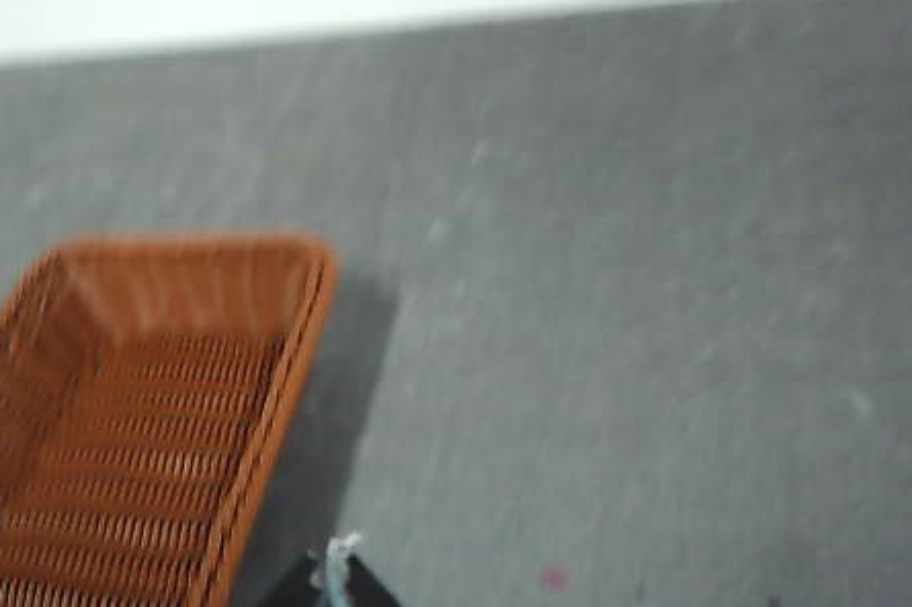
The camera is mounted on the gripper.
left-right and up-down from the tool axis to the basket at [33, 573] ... 15.0cm to the left, then 17.5cm down
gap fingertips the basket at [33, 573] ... 36.3cm
